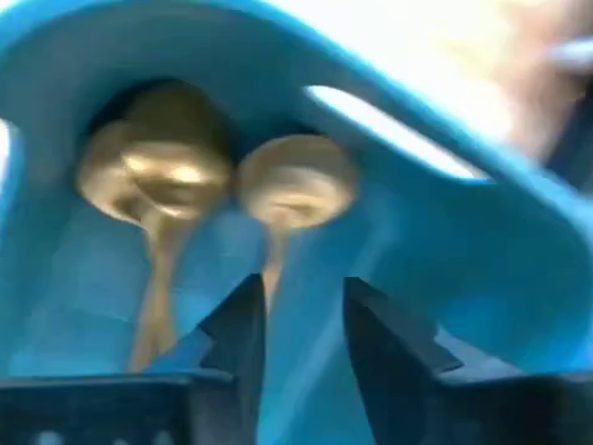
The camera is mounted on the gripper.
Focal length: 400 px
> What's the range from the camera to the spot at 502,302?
Maybe 11.8 cm.
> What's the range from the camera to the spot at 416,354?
Maybe 6.6 cm.
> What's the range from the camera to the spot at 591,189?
Maybe 16.9 cm.
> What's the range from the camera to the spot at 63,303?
Maybe 13.6 cm.
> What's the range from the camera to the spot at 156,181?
Maybe 10.9 cm.
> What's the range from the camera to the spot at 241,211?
Maybe 14.3 cm.
